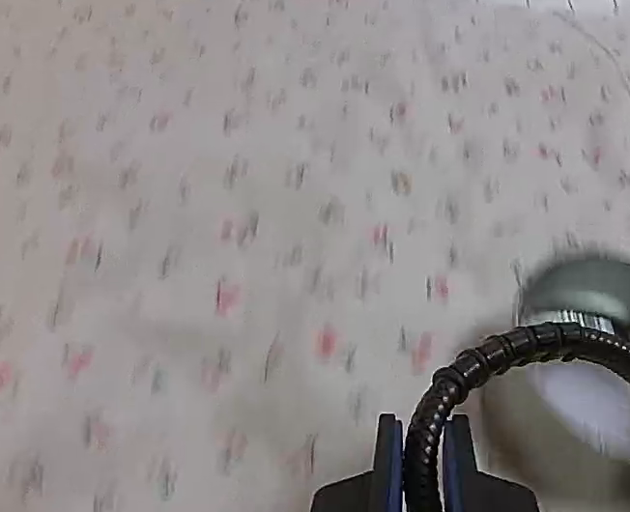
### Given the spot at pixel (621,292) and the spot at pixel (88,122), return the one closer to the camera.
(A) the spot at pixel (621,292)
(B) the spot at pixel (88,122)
A

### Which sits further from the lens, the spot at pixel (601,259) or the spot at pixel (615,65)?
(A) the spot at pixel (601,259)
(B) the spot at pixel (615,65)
B

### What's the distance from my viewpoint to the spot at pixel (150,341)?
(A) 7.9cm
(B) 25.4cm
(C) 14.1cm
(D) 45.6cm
B

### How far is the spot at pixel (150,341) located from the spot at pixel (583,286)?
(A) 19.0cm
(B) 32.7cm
A

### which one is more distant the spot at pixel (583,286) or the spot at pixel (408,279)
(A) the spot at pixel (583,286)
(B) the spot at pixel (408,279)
B

